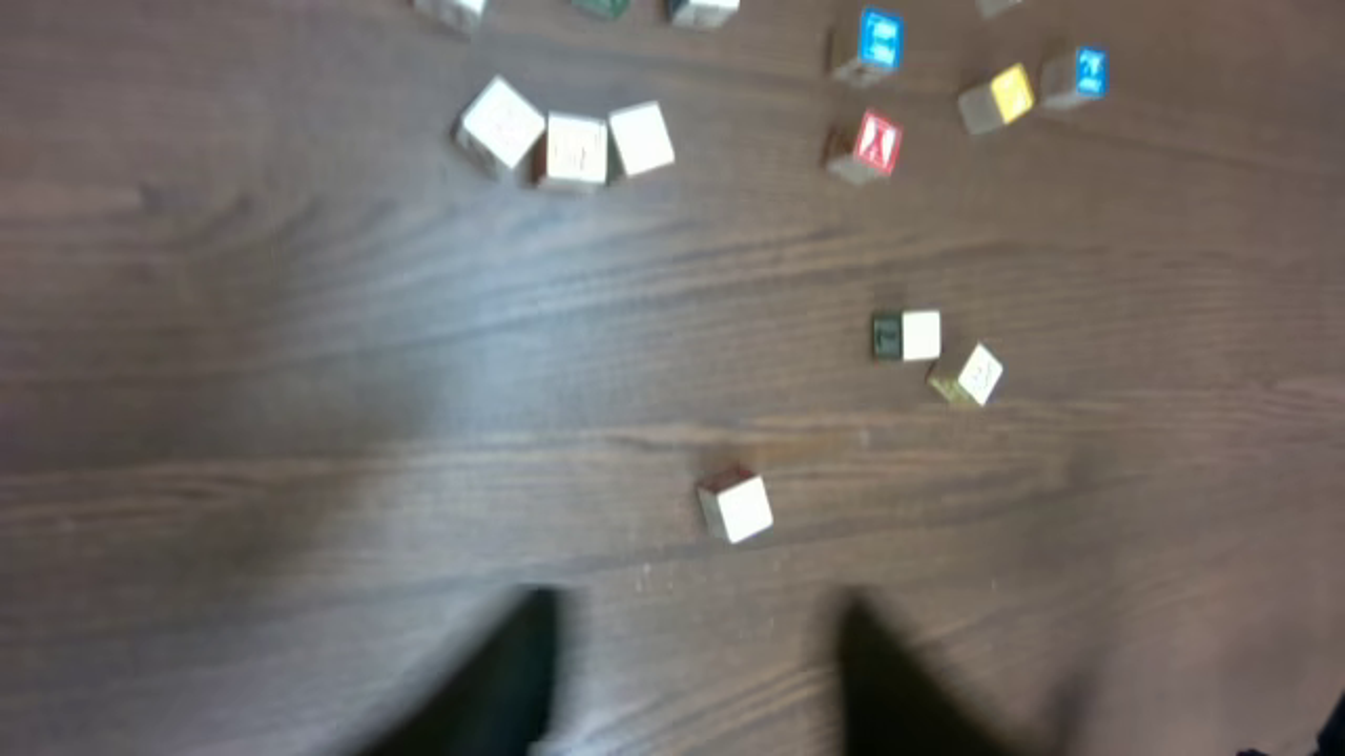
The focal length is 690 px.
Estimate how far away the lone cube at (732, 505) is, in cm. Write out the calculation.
True size ≈ 4.1 cm
Edge pixels: (702, 516), (768, 494)
Apparent size = √((768 − 702)² + (516 − 494)²) = 70 px
Distance = focal length × true size / apparent size = 690 × 4.1 / 70 = 40.4 cm
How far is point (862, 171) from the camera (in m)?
0.427
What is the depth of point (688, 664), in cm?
41.8
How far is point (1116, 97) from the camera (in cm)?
55.1
